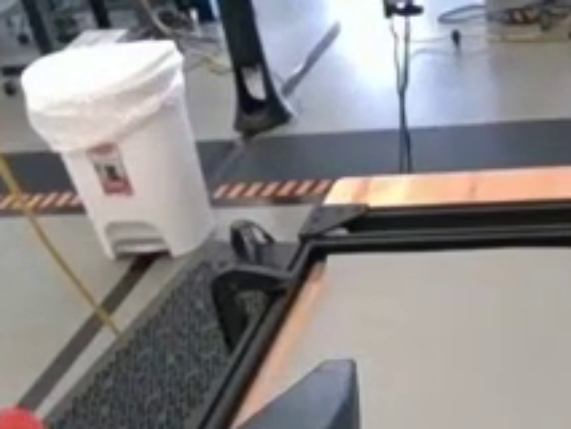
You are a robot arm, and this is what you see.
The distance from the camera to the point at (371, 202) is 93.2 centimetres.
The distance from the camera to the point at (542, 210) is 83.0 centimetres.
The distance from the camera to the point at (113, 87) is 243.2 centimetres.
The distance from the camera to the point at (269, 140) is 334.6 centimetres.
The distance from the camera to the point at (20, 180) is 345.1 centimetres.
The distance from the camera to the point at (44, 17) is 400.0 centimetres.
